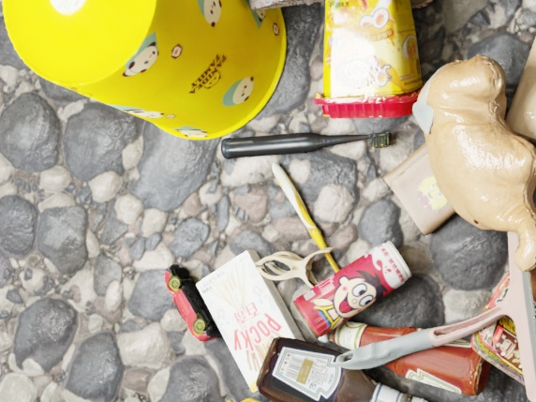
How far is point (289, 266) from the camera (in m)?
1.009
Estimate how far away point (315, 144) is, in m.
1.013
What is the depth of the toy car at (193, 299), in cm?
107.2
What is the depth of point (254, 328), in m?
1.045
